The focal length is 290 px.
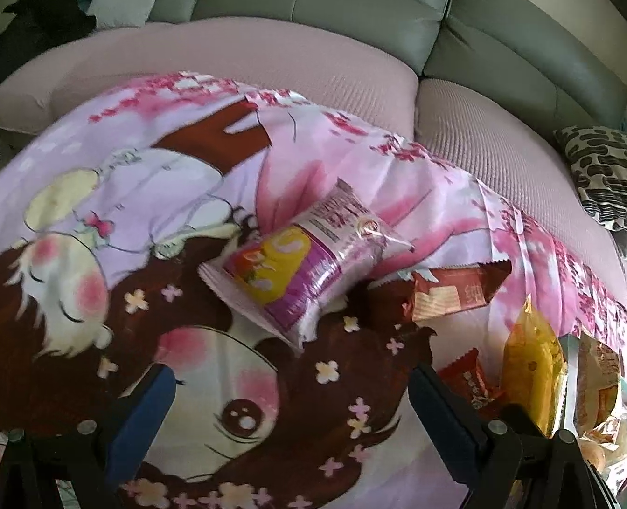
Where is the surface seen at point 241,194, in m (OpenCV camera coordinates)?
(-0.046, -0.040, 0.178)

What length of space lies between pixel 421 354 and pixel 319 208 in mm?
101

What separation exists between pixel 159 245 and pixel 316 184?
4.43 inches

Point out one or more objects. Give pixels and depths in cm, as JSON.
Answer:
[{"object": "purple-and-yellow snack bag", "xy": [305, 269], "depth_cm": 12.7}, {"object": "small red packet", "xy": [471, 381], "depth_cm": 12.5}, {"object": "red wafer packet", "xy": [455, 292], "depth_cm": 13.4}, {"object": "cartoon-print cloth", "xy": [58, 255], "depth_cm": 12.6}]

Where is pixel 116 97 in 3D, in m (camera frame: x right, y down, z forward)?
(-0.217, -0.190, 0.236)

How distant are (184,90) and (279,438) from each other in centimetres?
33.2

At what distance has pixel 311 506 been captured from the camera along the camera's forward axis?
0.094 metres

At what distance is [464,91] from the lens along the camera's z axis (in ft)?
1.938

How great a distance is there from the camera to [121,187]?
160mm

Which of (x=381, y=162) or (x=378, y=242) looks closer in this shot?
(x=378, y=242)

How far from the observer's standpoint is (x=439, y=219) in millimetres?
216

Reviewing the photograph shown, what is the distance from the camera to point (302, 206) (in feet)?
0.611

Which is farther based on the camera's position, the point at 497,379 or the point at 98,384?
the point at 497,379

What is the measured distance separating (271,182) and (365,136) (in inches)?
5.15

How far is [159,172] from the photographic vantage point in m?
0.173

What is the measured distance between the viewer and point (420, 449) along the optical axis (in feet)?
0.390

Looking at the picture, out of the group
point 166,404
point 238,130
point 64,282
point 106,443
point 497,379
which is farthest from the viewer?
point 238,130

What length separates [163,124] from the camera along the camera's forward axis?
21.1 cm
